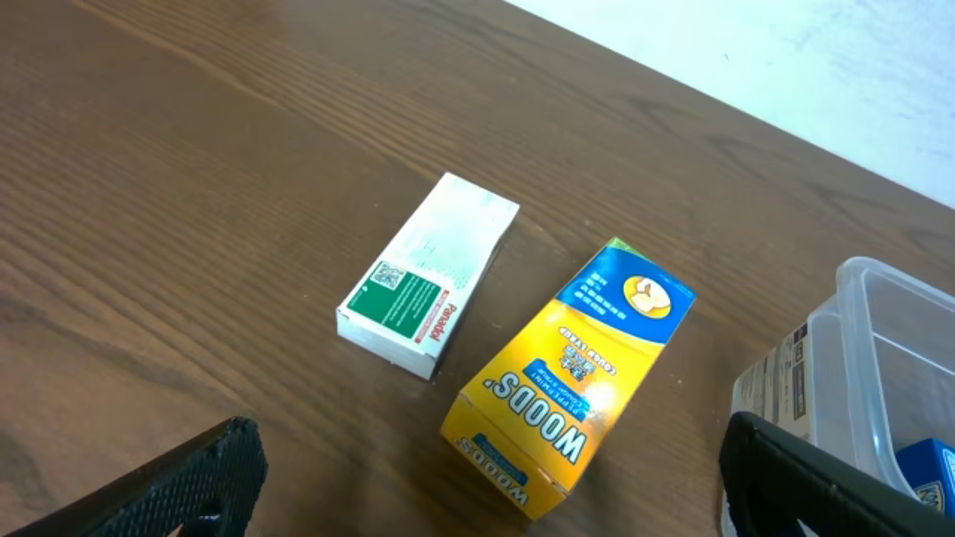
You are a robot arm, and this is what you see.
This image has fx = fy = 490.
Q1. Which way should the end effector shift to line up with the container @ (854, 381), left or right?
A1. Right

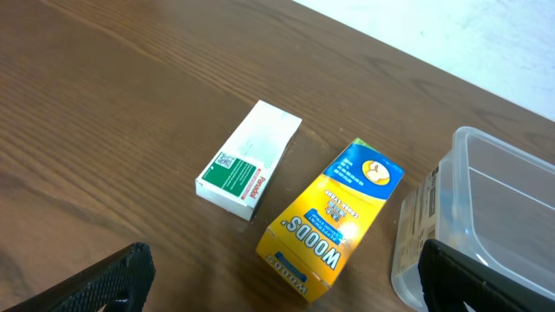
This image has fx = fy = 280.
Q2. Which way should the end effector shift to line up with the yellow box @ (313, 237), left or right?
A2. Right

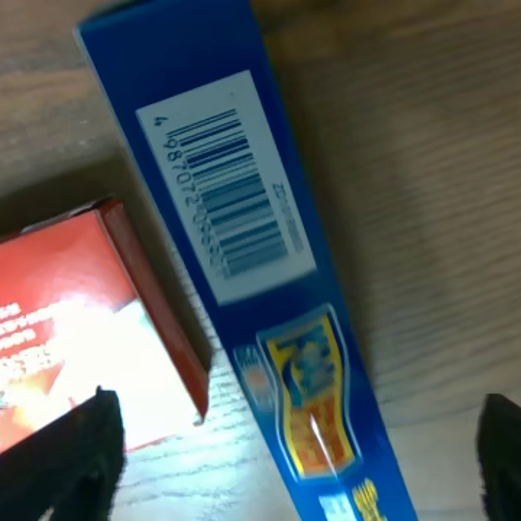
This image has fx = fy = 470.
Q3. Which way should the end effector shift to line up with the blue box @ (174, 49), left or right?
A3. Left

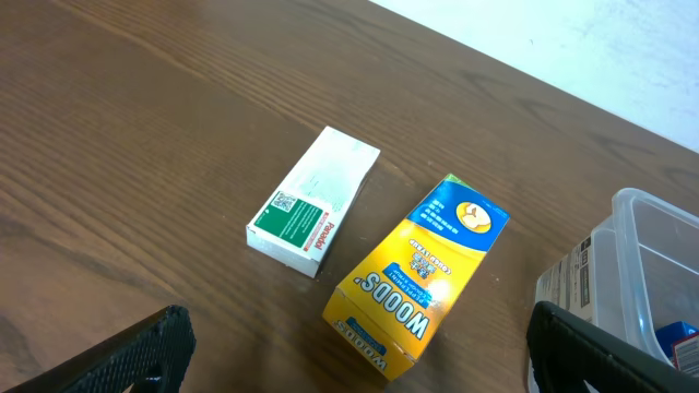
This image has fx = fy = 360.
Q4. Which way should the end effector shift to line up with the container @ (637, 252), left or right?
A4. Right

